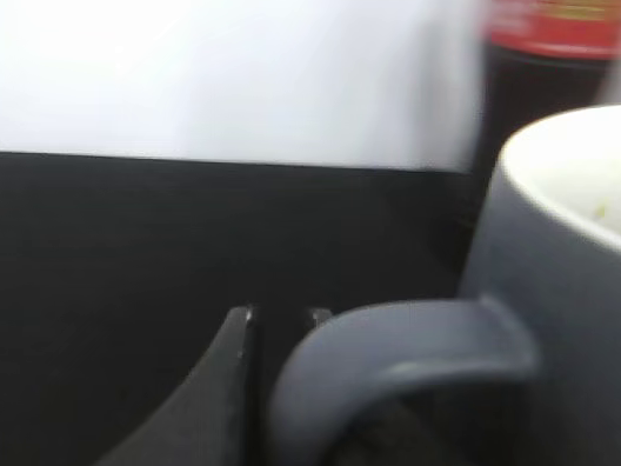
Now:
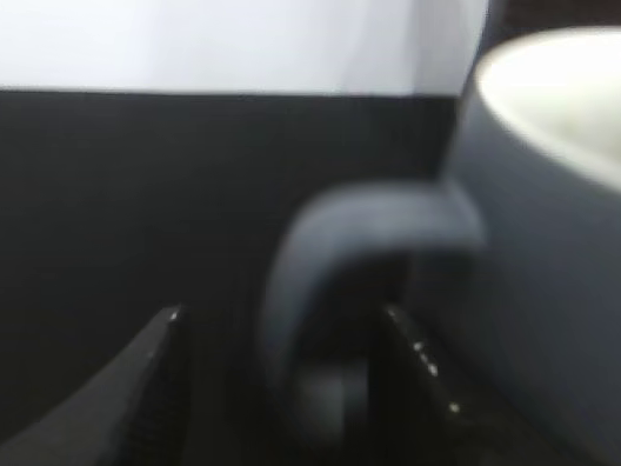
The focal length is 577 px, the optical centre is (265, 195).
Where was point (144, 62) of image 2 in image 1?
[188, 142]
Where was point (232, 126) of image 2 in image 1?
[261, 203]
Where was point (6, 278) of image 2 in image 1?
[99, 338]
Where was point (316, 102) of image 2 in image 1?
[330, 180]
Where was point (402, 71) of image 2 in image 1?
[402, 154]
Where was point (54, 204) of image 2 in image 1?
[127, 275]
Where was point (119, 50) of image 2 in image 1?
[169, 132]
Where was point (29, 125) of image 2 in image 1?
[99, 198]
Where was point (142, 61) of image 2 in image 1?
[188, 141]
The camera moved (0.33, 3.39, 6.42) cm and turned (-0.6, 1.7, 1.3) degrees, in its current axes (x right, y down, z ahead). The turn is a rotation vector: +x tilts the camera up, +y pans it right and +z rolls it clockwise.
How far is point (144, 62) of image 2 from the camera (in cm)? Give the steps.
Same point in image 1: (188, 142)
Lens distortion: small
Corrected for the turn = (188, 142) rotated by (0.6, -1.7, -1.3) degrees = (169, 138)
Disparity in y = 138 - 62 = 76 px
Pixels from centre = 138 - 195 = -57 px
Depth = (focal length * move down - pixels from centre * move ahead) / disparity = (577 * 3.39 - (-57) * 6.42) / 76 = (1956.03 - (-365.94)) / 76 = 2321.97 / 76 = 30.6 cm
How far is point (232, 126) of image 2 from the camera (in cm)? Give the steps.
Same point in image 1: (261, 203)
Lens distortion: small
Corrected for the turn = (261, 203) rotated by (0.6, -1.7, -1.3) degrees = (244, 197)
Disparity in y = 197 - 126 = 71 px
Pixels from centre = 197 - 195 = 2 px
Depth = (focal length * move down - pixels from centre * move ahead) / disparity = (577 * 3.39 - 2 * 6.42) / 71 = (1956.03 - 12.84) / 71 = 1943.19 / 71 = 27.4 cm
